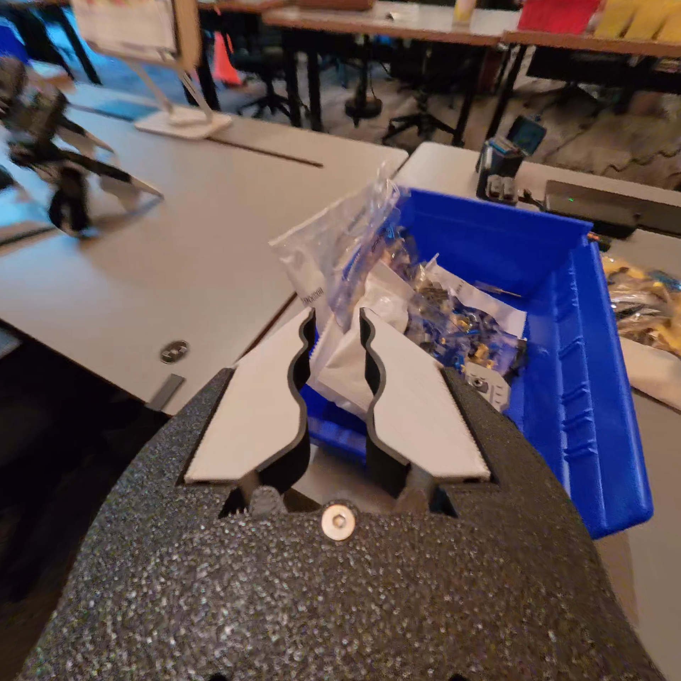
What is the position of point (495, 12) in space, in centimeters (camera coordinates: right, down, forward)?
(85.0, -179.6, 156.5)

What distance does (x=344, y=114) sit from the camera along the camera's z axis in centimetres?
280.6

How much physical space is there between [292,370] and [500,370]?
28.4 centimetres

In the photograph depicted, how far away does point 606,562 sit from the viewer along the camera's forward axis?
21.4 centimetres

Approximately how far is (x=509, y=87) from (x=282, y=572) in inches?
87.04

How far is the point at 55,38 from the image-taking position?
373.0 centimetres

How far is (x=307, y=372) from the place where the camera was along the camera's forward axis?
108 mm

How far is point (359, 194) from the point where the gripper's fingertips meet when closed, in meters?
0.152

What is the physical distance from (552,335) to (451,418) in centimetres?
27.1

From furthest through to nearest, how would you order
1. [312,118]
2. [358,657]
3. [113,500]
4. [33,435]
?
1. [312,118]
2. [33,435]
3. [113,500]
4. [358,657]

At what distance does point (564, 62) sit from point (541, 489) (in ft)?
6.321

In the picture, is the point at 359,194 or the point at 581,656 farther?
the point at 359,194

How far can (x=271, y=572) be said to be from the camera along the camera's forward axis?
0.046 m

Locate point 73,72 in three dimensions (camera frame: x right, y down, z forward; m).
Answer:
(-3.249, -3.254, 3.474)

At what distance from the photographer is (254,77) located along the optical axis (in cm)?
336.2

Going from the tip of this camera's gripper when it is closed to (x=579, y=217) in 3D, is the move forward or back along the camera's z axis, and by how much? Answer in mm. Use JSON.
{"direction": "forward", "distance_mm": 299}

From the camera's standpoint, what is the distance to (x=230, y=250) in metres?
0.464

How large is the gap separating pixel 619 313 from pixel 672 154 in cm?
339.0

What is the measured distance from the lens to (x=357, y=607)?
4.2 cm

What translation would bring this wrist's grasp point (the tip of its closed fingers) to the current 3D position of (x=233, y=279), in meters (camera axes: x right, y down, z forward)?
(-0.158, -0.076, 0.271)

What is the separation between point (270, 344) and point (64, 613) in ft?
0.250

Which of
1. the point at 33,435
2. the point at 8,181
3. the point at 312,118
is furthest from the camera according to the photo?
the point at 312,118

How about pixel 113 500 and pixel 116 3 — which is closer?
pixel 113 500

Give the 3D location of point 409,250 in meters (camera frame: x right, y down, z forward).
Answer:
(0.081, -0.105, 0.334)

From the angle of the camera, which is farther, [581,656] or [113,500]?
[113,500]

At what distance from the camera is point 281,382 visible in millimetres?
89

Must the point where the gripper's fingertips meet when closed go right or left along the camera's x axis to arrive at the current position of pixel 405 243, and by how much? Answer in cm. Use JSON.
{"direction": "right", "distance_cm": 7.5}
